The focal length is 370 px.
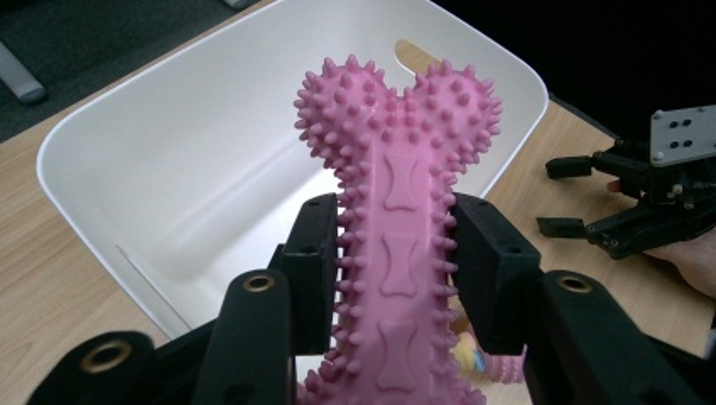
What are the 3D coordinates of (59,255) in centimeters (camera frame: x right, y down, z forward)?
(-23.8, 4.2, 29.0)

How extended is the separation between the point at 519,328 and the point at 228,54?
9.27 inches

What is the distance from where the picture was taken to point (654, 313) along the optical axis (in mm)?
334

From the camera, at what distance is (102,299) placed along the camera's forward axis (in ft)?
0.919

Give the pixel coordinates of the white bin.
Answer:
[127, 144]

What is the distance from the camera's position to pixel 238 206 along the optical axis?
32.1 cm

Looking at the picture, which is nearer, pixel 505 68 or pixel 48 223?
pixel 505 68

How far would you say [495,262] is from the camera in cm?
7.2

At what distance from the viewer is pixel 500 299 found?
74 mm

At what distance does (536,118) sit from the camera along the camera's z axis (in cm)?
22.2

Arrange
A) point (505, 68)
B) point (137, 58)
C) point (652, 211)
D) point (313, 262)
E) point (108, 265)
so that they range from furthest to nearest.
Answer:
point (137, 58) > point (652, 211) > point (505, 68) > point (108, 265) > point (313, 262)

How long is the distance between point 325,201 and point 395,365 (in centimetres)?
4.3

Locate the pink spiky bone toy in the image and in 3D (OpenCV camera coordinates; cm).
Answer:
(394, 194), at (0.9, -0.2, 8.9)

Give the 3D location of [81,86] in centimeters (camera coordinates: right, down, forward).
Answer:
(-87.4, -36.7, 115.0)

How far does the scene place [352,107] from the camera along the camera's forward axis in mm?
96

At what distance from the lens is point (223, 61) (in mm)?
238

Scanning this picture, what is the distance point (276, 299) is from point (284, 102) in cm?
27.7

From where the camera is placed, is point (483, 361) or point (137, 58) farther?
point (137, 58)

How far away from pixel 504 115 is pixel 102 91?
0.386 metres
